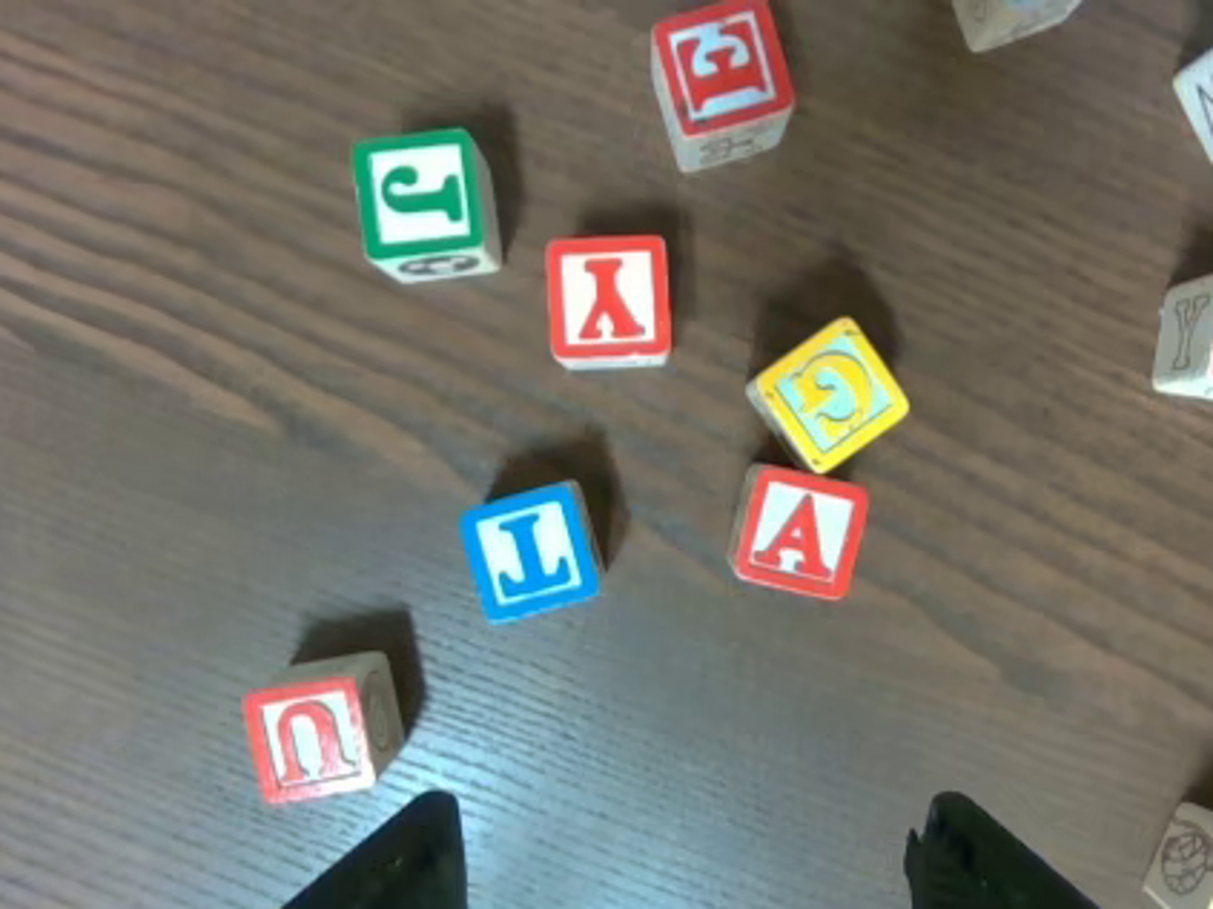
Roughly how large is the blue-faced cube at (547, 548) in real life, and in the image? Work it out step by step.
Physical size ≈ 3.2 cm
Opposite edges: (471, 570), (592, 536)
Size in the image = √((592 - 471)² + (570 - 536)²) = 126 px
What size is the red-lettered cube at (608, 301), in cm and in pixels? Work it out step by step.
Physical size ≈ 3.1 cm
Opposite edges: (606, 240), (612, 366)
Size in the image = √((612 - 606)² + (366 - 240)²) = 126 px
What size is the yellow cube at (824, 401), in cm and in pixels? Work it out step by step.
Physical size ≈ 3.2 cm
Opposite edges: (779, 432), (883, 361)
Size in the image = √((883 - 779)² + (432 - 361)²) = 126 px
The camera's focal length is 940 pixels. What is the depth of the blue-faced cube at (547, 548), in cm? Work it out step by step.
Distance from the camera = focal length · physical size / size in the image = 940 · 3.2 / 126 = 23.9 cm
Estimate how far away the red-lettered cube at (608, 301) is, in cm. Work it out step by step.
Distance from the camera = focal length · physical size / size in the image = 940 · 3.1 / 126 = 23.1 cm
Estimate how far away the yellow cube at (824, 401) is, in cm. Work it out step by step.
Distance from the camera = focal length · physical size / size in the image = 940 · 3.2 / 126 = 23.9 cm
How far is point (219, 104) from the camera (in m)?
0.26
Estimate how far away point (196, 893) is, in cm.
27.4
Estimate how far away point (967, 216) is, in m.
0.27
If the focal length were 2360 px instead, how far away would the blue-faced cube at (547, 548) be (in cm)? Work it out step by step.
Distance from the camera = focal length · physical size / size in the image = 2360 · 3.2 / 126 = 59.9 cm
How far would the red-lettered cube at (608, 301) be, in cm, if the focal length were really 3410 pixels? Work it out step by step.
Distance from the camera = focal length · physical size / size in the image = 3410 · 3.1 / 126 = 83.9 cm
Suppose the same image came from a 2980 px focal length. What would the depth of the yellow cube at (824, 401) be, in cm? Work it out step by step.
Distance from the camera = focal length · physical size / size in the image = 2980 · 3.2 / 126 = 75.7 cm
